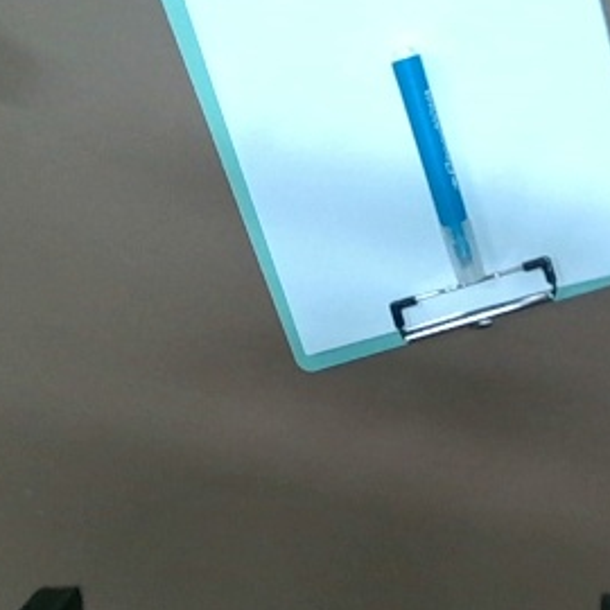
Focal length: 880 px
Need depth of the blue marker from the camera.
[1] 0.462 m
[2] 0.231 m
1
